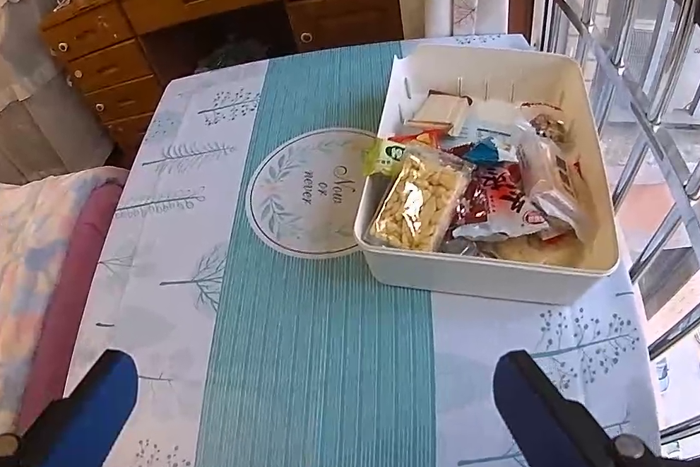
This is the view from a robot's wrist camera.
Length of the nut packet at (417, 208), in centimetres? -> 9.7 cm end to end.
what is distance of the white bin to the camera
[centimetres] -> It's roughly 53.9 cm from the lens.
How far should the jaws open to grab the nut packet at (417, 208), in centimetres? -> I'd say 6.3 cm.
